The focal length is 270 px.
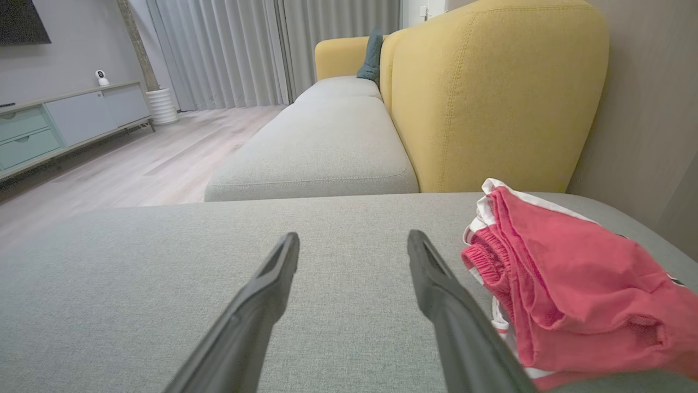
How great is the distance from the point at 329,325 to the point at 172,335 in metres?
0.153

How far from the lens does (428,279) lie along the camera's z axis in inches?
3.28

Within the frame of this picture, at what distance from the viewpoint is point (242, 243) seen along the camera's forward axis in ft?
1.217

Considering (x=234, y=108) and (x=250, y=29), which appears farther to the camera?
(x=234, y=108)

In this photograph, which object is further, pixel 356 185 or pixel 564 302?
pixel 356 185

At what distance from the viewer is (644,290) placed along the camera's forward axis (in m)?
0.202

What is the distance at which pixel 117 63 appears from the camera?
2.654m

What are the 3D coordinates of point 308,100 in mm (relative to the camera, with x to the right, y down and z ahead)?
(-224, -650, 1483)

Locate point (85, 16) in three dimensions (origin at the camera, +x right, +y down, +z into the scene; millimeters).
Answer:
(-2445, -1869, 2308)

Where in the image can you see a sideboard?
(59, 119)

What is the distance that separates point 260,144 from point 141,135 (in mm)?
2748

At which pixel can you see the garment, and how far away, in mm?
(567, 290), 191 mm

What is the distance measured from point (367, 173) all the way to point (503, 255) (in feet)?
1.526

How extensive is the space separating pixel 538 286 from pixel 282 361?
210mm

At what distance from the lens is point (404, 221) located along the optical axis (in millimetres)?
392

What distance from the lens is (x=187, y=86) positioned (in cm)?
356.2

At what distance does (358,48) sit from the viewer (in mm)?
2430

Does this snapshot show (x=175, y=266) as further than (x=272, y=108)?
No

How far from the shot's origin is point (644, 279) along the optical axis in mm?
209
